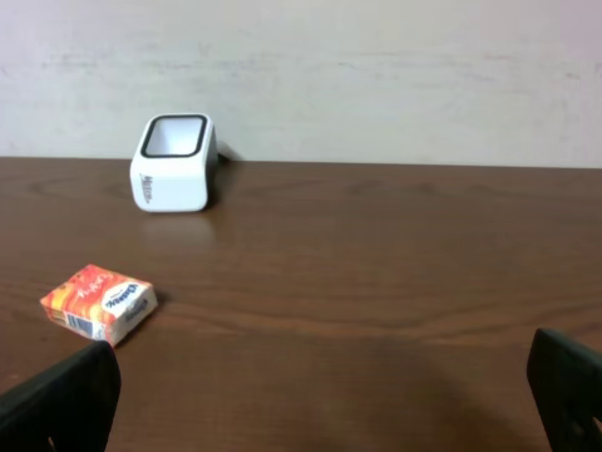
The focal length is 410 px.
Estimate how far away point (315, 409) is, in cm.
26.3
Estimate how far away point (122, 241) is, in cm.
43.7
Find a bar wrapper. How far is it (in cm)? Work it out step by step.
Pixel: (102, 301)
Opposite edges: (54, 289), (143, 318)
Span in pixels = sqrt((143 - 54)**2 + (318 - 289)**2) = 94 px
True span ~ 7.5 cm
Distance from the camera = focal length * true span / span in pixels = 410 * 7.5 / 94 = 32.7 cm
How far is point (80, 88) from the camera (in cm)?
58.3
